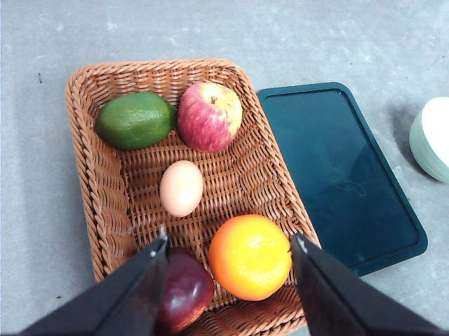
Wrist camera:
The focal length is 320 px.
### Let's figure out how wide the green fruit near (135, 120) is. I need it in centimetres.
Approximately 5.6 cm.

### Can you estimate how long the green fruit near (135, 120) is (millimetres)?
My estimate is 84 mm.

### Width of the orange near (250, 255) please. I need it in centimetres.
Close to 7.5 cm.

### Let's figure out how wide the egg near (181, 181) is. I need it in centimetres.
The egg near (181, 181): about 4.3 cm.

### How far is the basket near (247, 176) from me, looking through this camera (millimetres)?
371 mm, roughly.

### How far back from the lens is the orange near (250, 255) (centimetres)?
Close to 28.1 cm.

